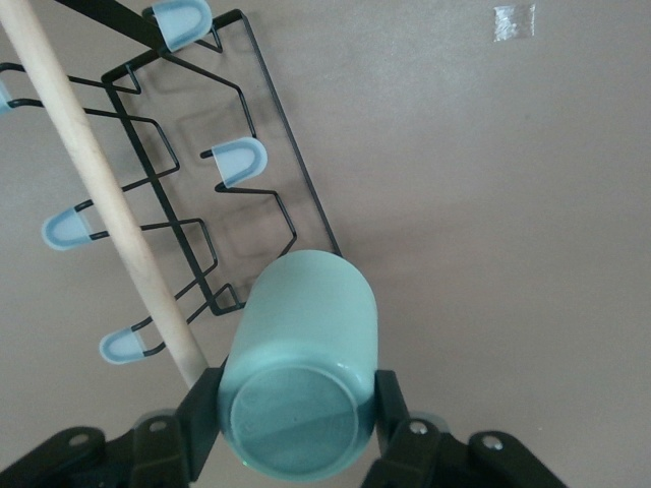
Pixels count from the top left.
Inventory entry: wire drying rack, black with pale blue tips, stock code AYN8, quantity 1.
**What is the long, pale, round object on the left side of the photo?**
It is a light-coloured rod that looks like wood.

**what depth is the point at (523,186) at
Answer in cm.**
32.3

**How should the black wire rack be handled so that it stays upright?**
Gently, without bumping or tipping it.

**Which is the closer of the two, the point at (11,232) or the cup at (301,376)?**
cup at (301,376)

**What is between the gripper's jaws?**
A light teal cup.

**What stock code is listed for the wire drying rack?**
The stock code listed for the wire drying rack is AYN8.

